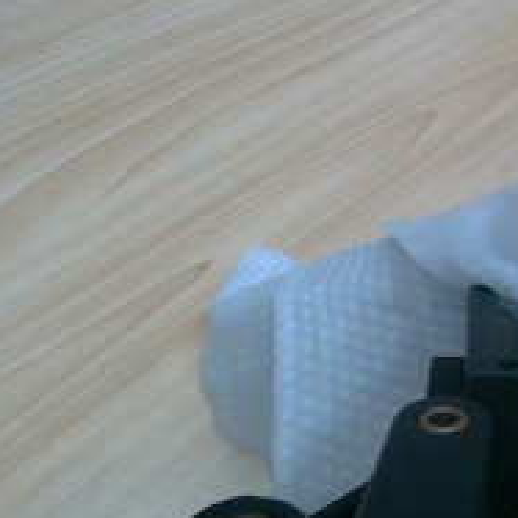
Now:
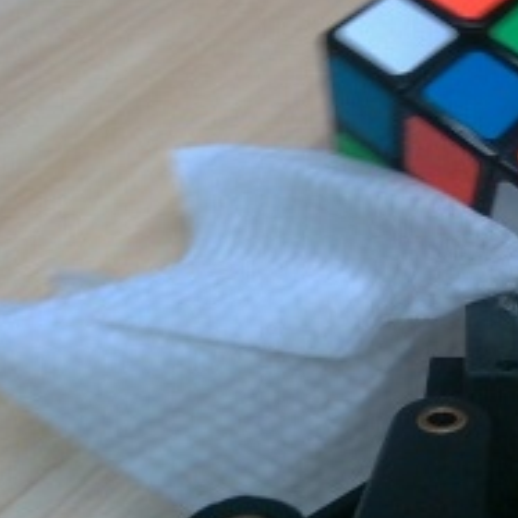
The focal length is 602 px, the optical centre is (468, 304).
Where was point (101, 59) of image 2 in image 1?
[303, 185]
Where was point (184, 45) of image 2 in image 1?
[368, 180]
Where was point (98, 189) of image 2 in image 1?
hidden
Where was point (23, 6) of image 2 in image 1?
[252, 136]
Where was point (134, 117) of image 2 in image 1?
[323, 238]
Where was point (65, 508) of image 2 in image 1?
out of view
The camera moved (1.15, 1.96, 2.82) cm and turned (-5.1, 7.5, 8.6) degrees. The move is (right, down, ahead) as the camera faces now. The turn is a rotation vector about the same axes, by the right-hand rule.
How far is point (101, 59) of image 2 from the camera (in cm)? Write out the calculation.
Match in image 1: (303, 185)
Lens distortion: small
Without the rotation = (303, 185) rotated by (5.1, -7.5, -8.6) degrees = (189, 155)
Parallax in y = 155 − 59 = 96 px
Pixels from centre = 155 − 304 = -149 px
Depth = (focal length × move down − pixels from centre × move ahead) ÷ parallax = (602 × 1.96 − (-149) × 2.82) ÷ 96 = (1179.92 − (-420.18)) ÷ 96 = 1600.1 ÷ 96 = 16.7 cm
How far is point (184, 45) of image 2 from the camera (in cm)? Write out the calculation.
Match in image 1: (368, 180)
Lens distortion: small
Without the rotation = (368, 180) rotated by (5.1, -7.5, -8.6) degrees = (259, 141)
Parallax in y = 141 − 45 = 96 px
Pixels from centre = 141 − 304 = -163 px
Depth = (focal length × move down − pixels from centre × move ahead) ÷ parallax = (602 × 1.96 − (-163) × 2.82) ÷ 96 = (1179.92 − (-459.66)) ÷ 96 = 1639.58 ÷ 96 = 17.1 cm
